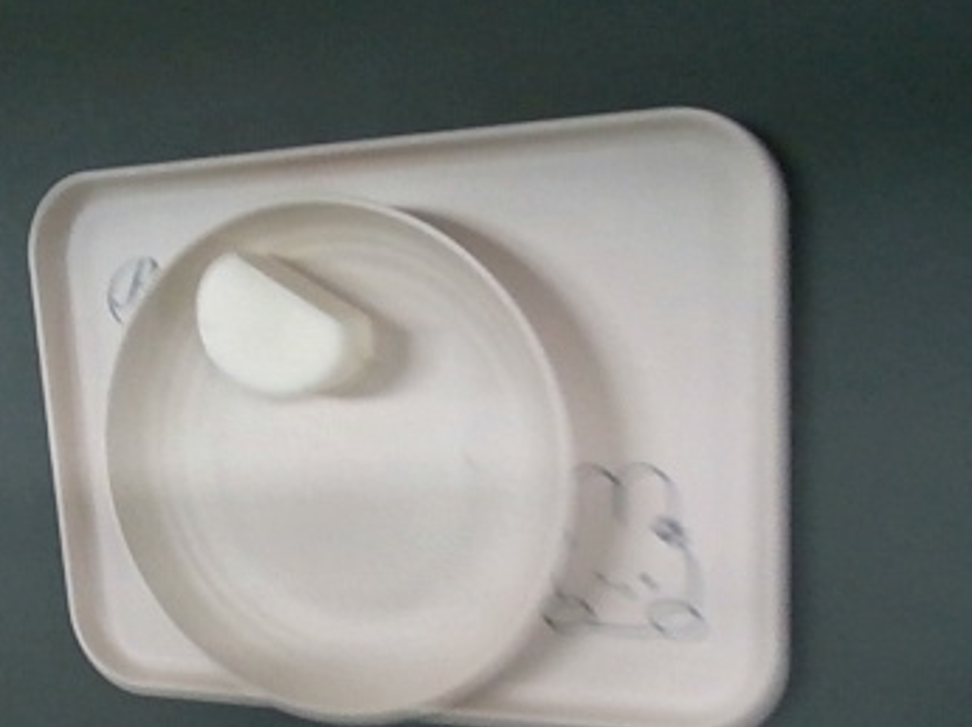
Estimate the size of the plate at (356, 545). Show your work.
Real span ≈ 19.9 cm
Edges: (338, 201), (338, 717)
Apparent span = 717 − 201 = 516 px
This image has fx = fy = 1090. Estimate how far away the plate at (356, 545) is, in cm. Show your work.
Distance from the camera = focal length × real span ÷ apparent span = 1090 × 19.9 ÷ 516 = 42.0 cm
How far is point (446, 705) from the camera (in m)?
0.432
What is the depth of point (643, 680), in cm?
40.1
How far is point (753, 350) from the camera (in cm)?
36.7
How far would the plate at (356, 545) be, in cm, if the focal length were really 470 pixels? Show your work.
Distance from the camera = focal length × real span ÷ apparent span = 470 × 19.9 ÷ 516 = 18.1 cm
